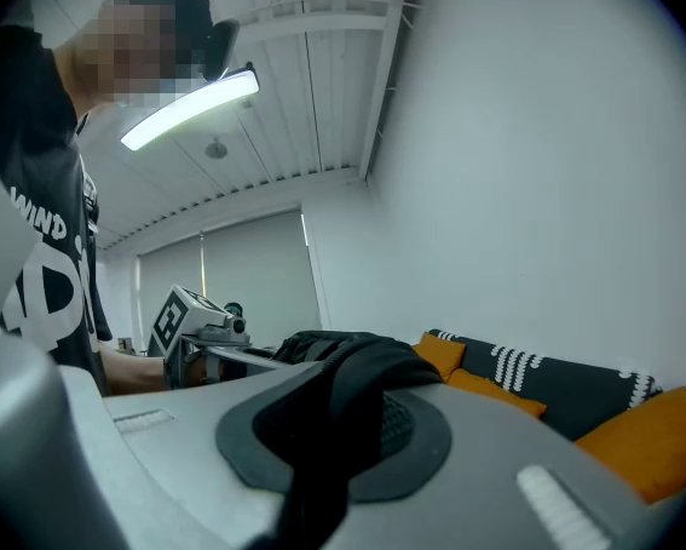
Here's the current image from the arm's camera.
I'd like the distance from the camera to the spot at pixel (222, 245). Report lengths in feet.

8.1 feet

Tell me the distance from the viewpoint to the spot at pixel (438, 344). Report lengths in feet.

4.1 feet

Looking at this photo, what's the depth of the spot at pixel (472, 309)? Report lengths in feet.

3.3 feet

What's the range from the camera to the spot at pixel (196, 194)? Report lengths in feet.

6.7 feet

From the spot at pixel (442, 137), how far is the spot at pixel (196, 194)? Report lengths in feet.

9.7 feet

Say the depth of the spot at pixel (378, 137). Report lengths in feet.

6.1 feet

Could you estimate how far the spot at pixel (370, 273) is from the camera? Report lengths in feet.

7.5 feet

